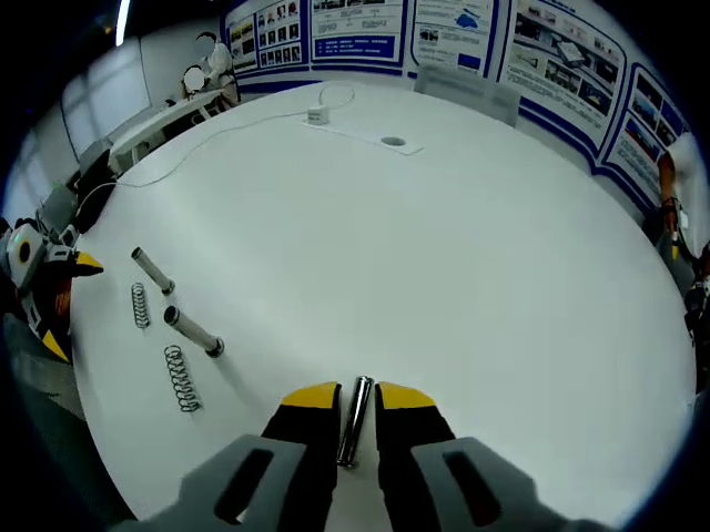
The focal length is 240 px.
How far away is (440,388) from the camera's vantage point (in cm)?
13.9

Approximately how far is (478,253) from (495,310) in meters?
0.063

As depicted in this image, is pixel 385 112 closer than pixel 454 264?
No

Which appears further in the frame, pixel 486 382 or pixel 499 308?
pixel 499 308

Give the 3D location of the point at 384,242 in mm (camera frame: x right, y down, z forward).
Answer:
(23, -29, 214)

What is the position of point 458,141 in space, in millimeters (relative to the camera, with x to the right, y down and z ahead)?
(198, -265, 384)

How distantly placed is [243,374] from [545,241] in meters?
0.351

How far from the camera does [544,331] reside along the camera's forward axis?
161mm

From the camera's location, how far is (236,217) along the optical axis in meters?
0.232

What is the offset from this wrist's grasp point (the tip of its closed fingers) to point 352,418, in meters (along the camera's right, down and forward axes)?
(-0.008, 0.025, -0.004)

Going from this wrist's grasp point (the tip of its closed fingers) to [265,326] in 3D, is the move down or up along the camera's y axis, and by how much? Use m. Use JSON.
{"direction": "up", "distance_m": 0.023}

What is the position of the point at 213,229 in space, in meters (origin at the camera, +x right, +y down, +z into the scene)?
(-0.161, -0.049, 0.221)

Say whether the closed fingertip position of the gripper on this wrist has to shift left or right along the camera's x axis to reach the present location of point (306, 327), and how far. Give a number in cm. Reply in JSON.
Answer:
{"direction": "left", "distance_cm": 4.2}

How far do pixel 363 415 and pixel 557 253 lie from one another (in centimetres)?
28.9

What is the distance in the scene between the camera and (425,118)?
0.461 meters

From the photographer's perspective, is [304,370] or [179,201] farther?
[179,201]

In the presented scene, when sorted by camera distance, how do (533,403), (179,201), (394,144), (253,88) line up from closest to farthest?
(533,403) < (179,201) < (394,144) < (253,88)

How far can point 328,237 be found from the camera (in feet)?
0.704

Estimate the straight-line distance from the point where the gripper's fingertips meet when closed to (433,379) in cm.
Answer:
5.1

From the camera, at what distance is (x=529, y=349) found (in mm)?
152

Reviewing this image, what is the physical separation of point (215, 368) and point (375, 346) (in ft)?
0.395

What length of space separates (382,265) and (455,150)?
30.5cm

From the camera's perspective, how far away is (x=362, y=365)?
0.490ft

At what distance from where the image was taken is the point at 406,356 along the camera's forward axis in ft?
0.503

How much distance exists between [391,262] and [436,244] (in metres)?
0.052

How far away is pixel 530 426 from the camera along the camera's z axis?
11.5 cm

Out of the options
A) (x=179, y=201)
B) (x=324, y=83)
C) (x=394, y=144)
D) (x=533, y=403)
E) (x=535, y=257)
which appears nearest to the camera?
(x=533, y=403)
